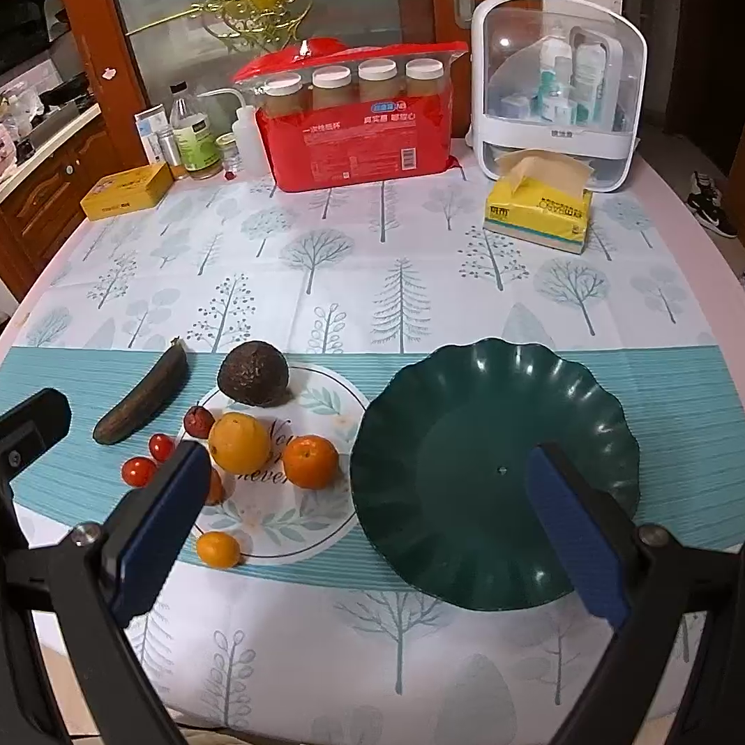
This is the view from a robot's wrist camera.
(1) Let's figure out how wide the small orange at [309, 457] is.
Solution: ~4.5 centimetres
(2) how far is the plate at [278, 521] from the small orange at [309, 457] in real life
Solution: ~6.4 centimetres
